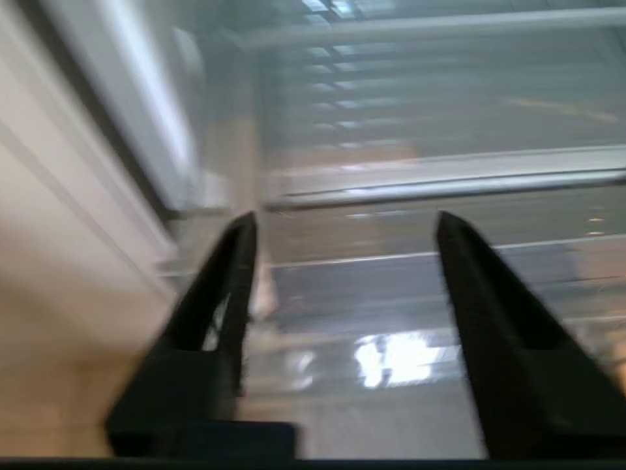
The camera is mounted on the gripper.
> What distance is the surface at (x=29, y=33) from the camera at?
roughly 10.1 in
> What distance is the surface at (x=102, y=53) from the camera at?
roughly 9.9 in
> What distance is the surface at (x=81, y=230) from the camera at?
roughly 18.9 in
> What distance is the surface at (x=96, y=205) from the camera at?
roughly 17.3 in
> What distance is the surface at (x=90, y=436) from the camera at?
roughly 40.8 in
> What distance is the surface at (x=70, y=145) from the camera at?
roughly 14.0 in
